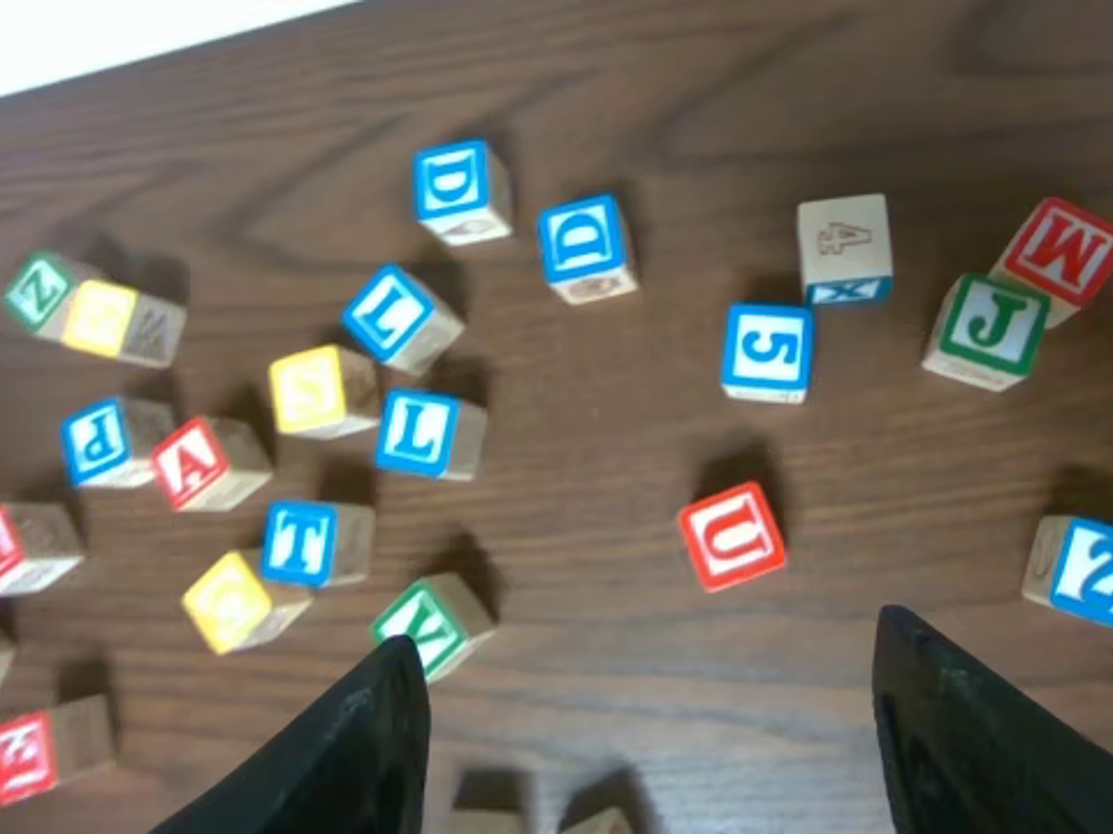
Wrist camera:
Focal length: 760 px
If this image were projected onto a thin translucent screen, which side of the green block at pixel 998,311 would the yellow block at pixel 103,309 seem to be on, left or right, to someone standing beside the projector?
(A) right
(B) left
(B) left
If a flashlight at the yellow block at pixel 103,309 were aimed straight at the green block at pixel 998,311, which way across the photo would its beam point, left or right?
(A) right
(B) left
(A) right
